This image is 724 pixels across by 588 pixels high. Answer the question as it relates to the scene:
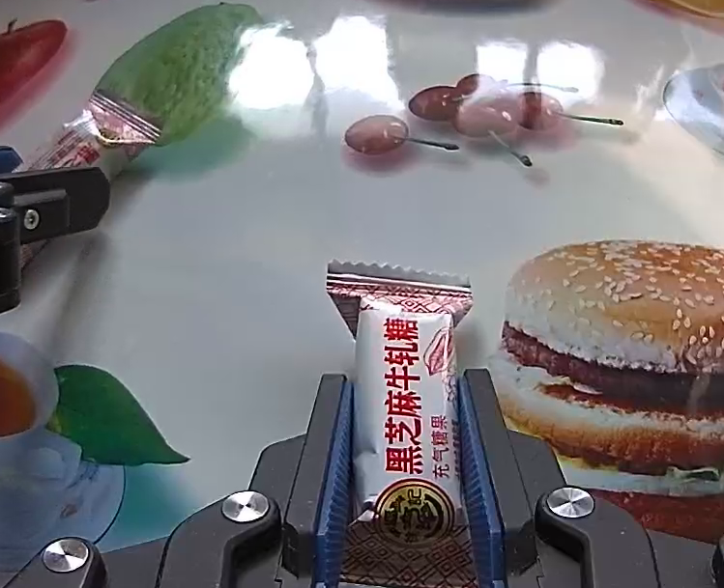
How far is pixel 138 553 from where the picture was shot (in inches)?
2.93

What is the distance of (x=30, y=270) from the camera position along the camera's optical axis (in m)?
0.16

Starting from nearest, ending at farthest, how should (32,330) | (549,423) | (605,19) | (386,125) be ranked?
(549,423), (32,330), (386,125), (605,19)

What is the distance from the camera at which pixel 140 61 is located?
0.22m

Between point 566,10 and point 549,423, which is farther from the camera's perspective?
point 566,10

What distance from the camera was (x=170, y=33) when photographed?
8.91 inches

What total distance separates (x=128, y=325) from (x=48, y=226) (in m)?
0.03

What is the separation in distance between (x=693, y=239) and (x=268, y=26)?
0.579ft

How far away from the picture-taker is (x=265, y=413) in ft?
0.44

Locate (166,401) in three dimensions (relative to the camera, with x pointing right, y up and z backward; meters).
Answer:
(-0.047, -0.026, -0.137)

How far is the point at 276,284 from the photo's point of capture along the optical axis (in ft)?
0.50

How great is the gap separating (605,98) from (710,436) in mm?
117

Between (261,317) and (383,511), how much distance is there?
2.62 inches

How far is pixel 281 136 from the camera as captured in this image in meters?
0.18

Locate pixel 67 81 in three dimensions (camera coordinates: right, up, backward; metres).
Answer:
(-0.126, 0.086, -0.217)

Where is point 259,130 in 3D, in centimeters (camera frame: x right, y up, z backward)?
(-3.4, 5.2, -18.5)

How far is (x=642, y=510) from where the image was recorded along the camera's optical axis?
111 millimetres

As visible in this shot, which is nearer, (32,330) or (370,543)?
(370,543)

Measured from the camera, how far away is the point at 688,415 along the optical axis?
120 mm

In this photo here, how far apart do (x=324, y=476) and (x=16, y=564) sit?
91 millimetres

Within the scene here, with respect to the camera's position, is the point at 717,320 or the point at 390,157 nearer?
the point at 717,320

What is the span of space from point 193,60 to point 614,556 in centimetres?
21.6

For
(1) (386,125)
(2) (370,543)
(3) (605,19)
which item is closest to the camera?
(2) (370,543)
